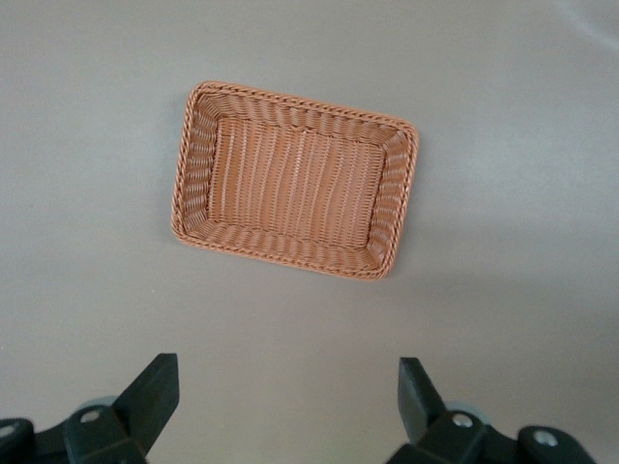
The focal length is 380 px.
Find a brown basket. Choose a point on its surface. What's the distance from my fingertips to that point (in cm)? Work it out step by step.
Where the fingertips would meet: at (289, 377), depth: about 16.4 cm
Brown basket: at (299, 104), depth: about 54.3 cm
Ahead = object depth - fingertip depth = 54.3 - 16.4 = 37.9 cm
Right of the fingertips: about -0.9 cm
Down from the fingertips: about -25.3 cm
Total distance = sqrt(ahead^2 + right^2 + down^2) = sqrt(37.9^2 + (-0.9)^2 + (-25.3)^2) = 45.6 cm
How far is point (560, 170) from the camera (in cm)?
60.7
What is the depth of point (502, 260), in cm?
62.8
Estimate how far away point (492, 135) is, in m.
0.601
